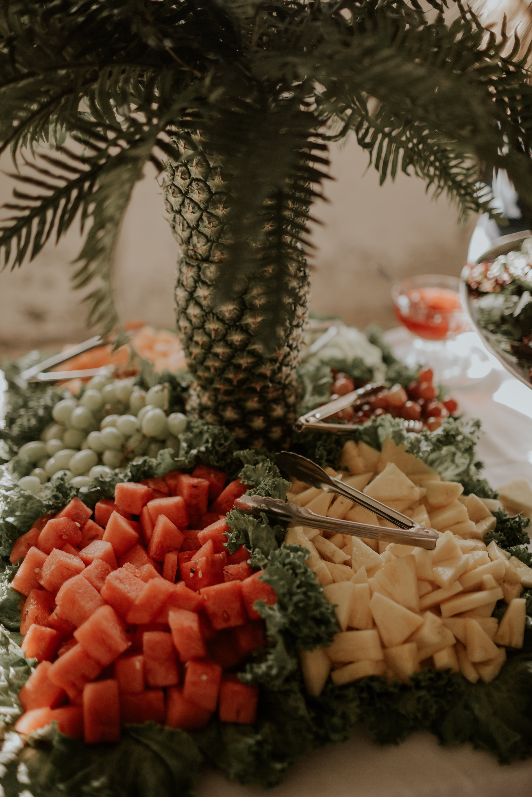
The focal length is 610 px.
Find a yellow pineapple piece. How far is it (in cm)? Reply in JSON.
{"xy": [393, 620], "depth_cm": 38.1}
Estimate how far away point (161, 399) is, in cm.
57.3
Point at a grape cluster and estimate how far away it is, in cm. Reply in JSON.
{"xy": [101, 432], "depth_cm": 55.3}
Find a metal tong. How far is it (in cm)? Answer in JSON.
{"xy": [332, 523], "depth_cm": 41.9}
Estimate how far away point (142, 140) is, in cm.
31.2
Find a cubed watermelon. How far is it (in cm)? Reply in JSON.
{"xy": [103, 636], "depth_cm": 36.8}
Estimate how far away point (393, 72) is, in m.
0.28
